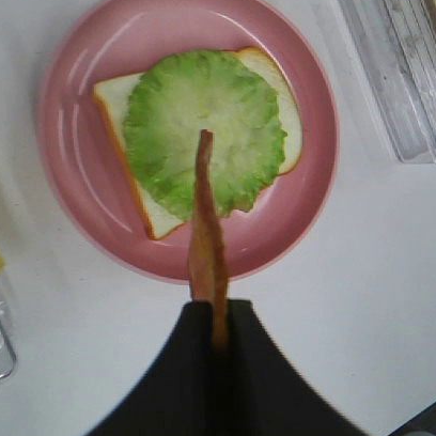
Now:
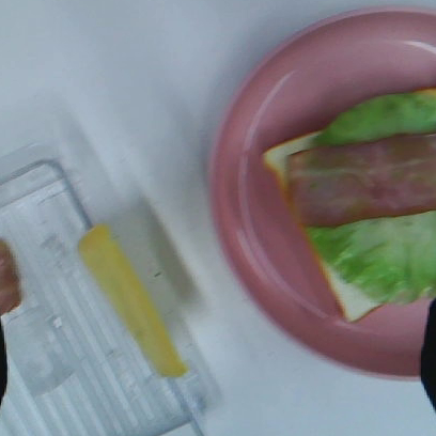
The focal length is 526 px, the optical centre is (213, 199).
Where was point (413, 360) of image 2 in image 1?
[207, 268]
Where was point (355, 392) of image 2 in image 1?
[161, 310]
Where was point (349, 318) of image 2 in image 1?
[156, 236]
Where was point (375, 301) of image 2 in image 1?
[178, 219]
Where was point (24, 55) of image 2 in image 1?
out of view
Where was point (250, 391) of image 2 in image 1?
[64, 315]
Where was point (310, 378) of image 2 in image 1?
[121, 300]
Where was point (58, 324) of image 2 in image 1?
out of view
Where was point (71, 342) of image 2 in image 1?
out of view
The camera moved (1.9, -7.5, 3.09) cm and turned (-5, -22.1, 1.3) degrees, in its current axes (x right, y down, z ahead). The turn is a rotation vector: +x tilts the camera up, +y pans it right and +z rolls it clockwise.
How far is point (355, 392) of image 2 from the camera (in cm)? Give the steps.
Same point in image 1: (161, 310)
Lens distortion: small
Corrected for the turn = (161, 310) rotated by (5, 22.1, -1.3) degrees = (370, 264)
Parallax in y = 264 - 392 = -128 px
Pixels from centre = 264 - 199 = 65 px
Depth = (focal length × move down - pixels from centre × move ahead) / parallax = (526 × (-7.5) - 65 × 3.09) / (-128) = (-3945 - 200.85) / (-128) = -4145.85 / (-128) = 32.4 cm
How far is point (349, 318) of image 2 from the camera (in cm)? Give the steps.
Same point in image 1: (156, 236)
Lens distortion: small
Corrected for the turn = (156, 236) rotated by (5, 22.1, -1.3) degrees = (363, 189)
Parallax in y = 189 - 318 = -129 px
Pixels from centre = 189 - 199 = -10 px
Depth = (focal length × move down - pixels from centre × move ahead) / parallax = (526 × (-7.5) - (-10) × 3.09) / (-129) = (-3945 - (-30.9)) / (-129) = -3914.1 / (-129) = 30.3 cm
